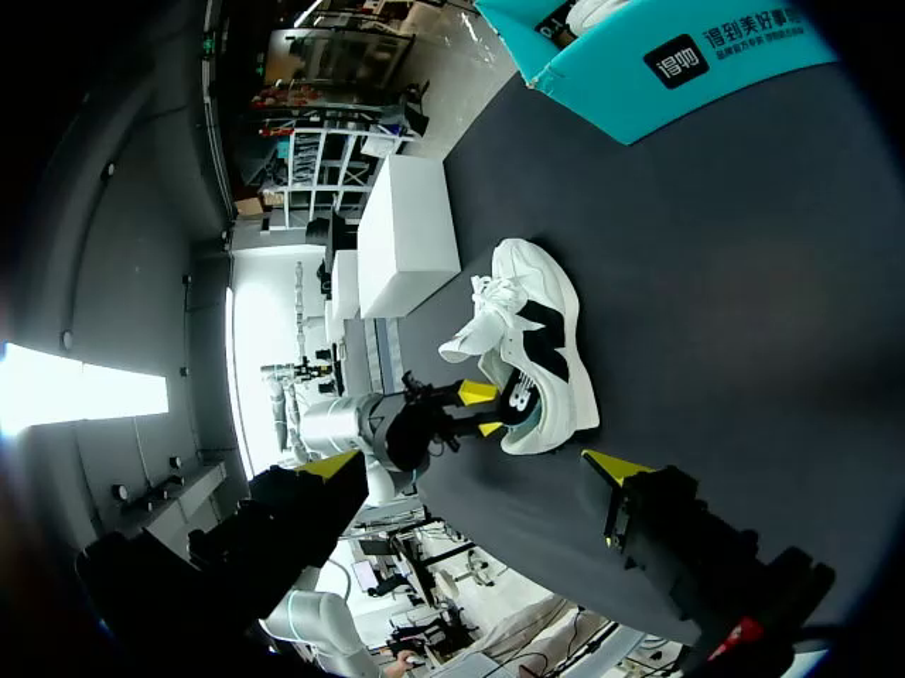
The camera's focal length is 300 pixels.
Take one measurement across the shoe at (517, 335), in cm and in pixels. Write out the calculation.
Real size ≈ 23.4 cm
Opposite edges: (479, 278), (578, 428)
Size in pixels = √((578 − 479)² + (428 − 278)²) = 180 px
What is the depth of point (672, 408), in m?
0.26
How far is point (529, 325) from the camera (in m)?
0.35
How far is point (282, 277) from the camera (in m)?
4.08
